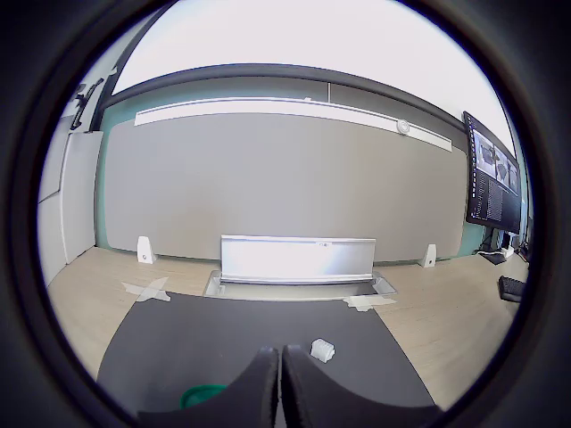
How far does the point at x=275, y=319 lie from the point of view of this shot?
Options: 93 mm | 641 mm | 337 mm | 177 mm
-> 337 mm
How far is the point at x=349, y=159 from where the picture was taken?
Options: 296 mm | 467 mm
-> 467 mm
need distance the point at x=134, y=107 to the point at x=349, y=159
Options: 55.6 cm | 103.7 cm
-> 55.6 cm
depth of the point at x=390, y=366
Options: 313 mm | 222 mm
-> 222 mm
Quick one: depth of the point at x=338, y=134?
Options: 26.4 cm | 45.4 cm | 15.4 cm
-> 45.4 cm
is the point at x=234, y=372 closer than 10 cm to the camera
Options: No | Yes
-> No
